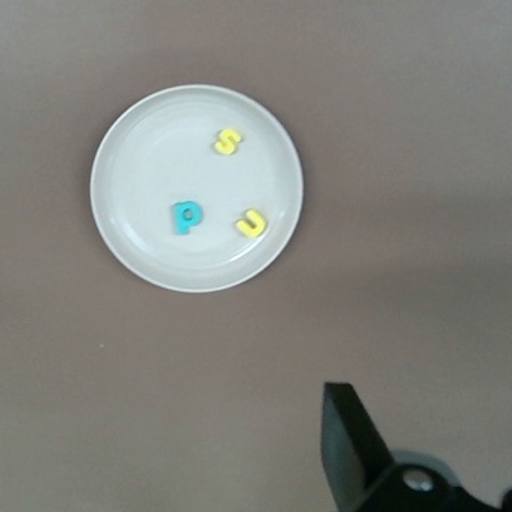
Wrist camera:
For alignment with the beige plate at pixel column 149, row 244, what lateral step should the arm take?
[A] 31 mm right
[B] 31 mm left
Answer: B
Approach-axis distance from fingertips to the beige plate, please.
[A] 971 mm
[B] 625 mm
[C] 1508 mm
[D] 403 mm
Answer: D
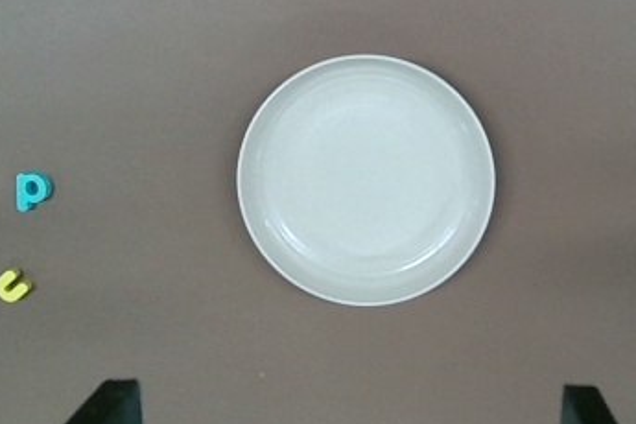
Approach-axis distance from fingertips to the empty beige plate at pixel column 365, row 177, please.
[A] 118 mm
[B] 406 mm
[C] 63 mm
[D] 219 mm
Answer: B
